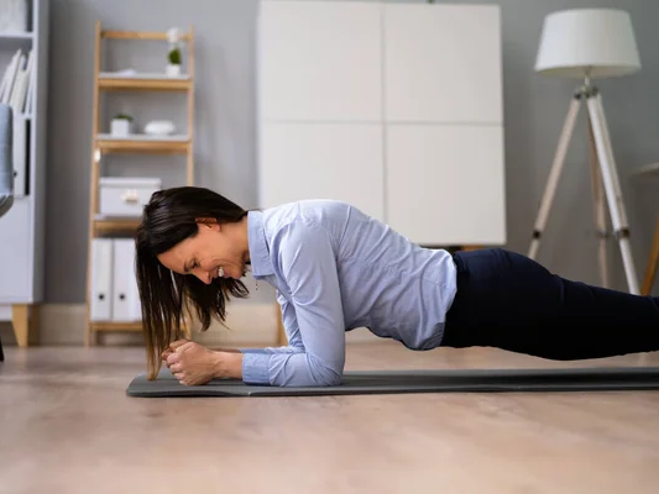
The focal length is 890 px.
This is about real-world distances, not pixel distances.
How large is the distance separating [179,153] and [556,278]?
10.4ft

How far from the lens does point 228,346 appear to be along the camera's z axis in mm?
4492

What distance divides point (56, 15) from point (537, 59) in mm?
2560

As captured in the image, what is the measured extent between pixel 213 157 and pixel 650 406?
11.3 ft

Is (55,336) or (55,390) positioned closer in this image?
(55,390)

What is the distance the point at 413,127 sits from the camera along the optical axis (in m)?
4.39

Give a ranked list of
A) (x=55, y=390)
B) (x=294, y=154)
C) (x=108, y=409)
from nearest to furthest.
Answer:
(x=108, y=409), (x=55, y=390), (x=294, y=154)

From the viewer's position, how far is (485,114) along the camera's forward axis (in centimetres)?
442

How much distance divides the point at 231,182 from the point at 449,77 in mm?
1291

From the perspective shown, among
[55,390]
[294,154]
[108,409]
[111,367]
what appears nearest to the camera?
[108,409]

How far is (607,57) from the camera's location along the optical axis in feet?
14.0

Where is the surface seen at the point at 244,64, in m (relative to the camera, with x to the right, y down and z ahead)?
(-0.46, -0.99, 4.85)

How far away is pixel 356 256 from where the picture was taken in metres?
1.91

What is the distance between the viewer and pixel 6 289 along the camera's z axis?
4.33m

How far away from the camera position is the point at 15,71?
4.45m

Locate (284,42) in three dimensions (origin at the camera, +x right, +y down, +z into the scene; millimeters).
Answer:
(-216, -995, 4353)

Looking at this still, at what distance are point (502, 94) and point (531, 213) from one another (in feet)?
2.23

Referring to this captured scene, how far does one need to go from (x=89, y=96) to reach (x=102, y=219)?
75cm

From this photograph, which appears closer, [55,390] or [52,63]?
[55,390]

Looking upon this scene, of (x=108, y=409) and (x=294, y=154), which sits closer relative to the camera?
(x=108, y=409)

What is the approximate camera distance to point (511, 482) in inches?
41.7

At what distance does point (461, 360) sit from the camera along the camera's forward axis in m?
3.25

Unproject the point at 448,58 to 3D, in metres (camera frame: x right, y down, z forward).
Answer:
(0.59, -0.93, 4.43)
